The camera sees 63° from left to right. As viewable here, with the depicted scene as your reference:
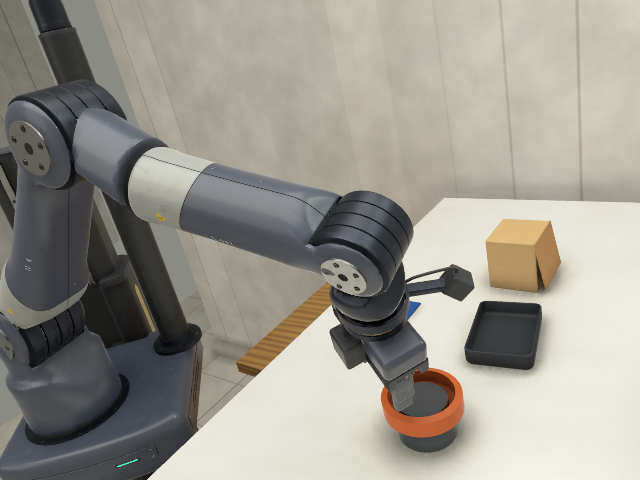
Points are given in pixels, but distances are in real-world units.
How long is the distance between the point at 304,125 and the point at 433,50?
1.542 ft

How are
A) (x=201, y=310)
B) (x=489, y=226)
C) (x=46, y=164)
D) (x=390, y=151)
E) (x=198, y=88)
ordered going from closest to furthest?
(x=46, y=164), (x=489, y=226), (x=390, y=151), (x=198, y=88), (x=201, y=310)

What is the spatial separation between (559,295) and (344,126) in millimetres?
839

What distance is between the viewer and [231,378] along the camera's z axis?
7.358 feet

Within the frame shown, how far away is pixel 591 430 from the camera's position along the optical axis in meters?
0.585

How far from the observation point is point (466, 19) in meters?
1.169

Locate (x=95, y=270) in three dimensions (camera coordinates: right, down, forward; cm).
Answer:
(-40.9, 5.6, 95.0)

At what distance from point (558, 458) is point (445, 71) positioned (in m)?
0.940

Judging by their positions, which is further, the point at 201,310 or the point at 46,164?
the point at 201,310

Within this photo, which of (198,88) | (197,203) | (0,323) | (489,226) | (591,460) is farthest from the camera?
(198,88)

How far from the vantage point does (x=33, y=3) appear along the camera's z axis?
0.719 m

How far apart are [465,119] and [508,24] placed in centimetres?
23.3

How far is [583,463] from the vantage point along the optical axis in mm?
549

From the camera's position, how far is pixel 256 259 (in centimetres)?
200.4

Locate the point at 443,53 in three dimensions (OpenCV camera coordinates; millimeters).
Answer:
(292, -441, 1233)

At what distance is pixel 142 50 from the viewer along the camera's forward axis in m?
1.846

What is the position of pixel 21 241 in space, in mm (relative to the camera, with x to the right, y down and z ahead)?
(-347, 2, 606)

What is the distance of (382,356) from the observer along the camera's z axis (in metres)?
0.473

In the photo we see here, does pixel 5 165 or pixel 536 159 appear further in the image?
pixel 536 159

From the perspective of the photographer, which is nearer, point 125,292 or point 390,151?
point 125,292

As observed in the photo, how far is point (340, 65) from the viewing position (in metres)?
1.409

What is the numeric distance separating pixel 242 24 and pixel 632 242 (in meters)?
1.184

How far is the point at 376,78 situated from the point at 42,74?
3.282 metres
